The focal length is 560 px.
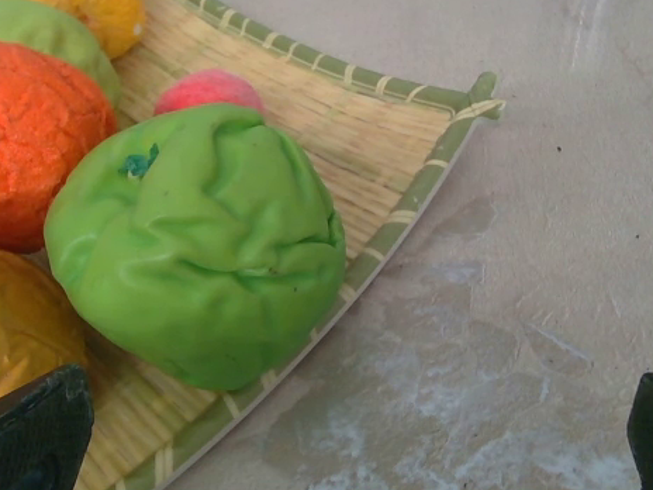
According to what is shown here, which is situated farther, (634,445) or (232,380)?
(232,380)

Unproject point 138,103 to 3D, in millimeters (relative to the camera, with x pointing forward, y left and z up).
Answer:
(248, 84, 63)

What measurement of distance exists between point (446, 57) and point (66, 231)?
0.191 m

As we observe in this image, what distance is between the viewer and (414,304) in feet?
0.590

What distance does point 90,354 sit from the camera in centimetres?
17.0

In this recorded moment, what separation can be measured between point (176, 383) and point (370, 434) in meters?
0.057

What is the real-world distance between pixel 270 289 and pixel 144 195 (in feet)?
0.114

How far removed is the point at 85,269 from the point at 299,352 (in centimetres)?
6.6

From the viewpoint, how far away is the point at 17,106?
13.9 centimetres

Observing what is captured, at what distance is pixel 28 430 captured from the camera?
0.260 feet

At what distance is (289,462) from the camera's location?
15.6cm

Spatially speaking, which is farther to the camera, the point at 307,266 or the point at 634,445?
the point at 307,266

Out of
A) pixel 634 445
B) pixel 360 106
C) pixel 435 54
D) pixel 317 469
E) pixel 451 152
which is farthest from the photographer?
pixel 435 54

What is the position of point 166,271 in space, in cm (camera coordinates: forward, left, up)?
(11.8, 3.3, -0.5)

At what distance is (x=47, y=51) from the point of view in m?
0.188

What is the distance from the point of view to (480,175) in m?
0.209

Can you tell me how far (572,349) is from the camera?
6.48 inches

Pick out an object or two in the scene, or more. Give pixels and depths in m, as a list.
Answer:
- orange-red fruit (0, 131): 0.137 m
- green fruit (197, 244): 0.118 m
- bamboo mat (387, 117): 0.212 m
